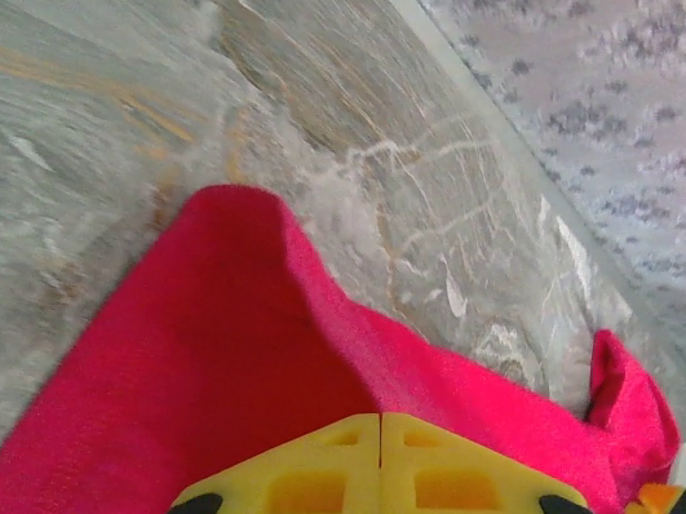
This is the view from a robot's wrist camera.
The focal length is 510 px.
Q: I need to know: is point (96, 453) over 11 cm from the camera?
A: Yes
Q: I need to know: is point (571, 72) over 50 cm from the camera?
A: No
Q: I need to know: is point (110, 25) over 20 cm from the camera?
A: No
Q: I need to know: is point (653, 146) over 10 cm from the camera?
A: Yes
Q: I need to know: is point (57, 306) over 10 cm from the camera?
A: Yes
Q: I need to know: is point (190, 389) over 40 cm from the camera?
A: No
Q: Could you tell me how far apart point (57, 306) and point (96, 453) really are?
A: 4.9 cm
